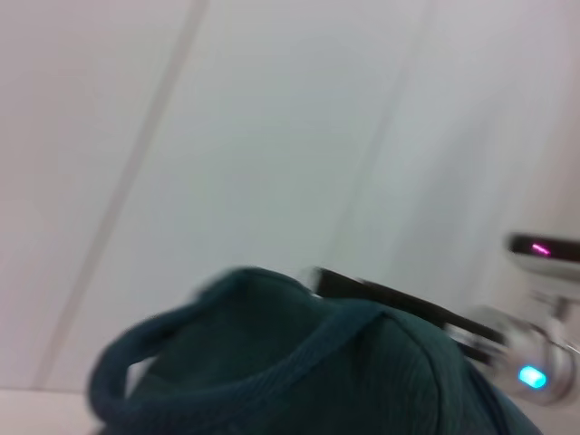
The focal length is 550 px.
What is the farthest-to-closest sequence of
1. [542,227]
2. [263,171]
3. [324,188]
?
[542,227] > [324,188] > [263,171]

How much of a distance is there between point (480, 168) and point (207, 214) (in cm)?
71.7

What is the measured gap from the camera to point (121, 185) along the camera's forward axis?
51.0cm

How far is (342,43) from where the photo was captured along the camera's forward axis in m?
0.683

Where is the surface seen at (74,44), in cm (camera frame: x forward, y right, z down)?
(44.1, -16.6, -13.9)

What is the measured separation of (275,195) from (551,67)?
2.933 feet

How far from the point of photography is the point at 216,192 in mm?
599

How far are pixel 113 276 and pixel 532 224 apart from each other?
4.176ft

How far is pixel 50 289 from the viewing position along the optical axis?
0.488 metres

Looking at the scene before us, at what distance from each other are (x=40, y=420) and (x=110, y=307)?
0.117 meters

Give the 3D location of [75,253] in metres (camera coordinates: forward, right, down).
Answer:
(0.495, -0.186, 0.030)

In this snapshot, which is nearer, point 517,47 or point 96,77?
point 96,77

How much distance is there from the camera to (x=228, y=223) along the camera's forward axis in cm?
62.7

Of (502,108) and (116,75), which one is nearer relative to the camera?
(116,75)

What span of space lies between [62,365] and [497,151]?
3.127 feet

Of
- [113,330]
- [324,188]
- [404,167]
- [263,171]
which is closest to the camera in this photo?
[113,330]

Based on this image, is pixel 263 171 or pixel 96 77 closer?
pixel 96 77

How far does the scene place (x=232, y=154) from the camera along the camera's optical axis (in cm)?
60.1

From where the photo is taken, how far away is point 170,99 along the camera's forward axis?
1.709ft

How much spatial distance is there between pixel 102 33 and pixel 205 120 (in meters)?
0.135

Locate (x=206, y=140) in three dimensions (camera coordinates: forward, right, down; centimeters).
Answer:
(56.7, -8.0, -8.2)

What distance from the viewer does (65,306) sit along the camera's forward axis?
50.4 centimetres

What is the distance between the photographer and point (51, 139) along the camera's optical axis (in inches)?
17.67
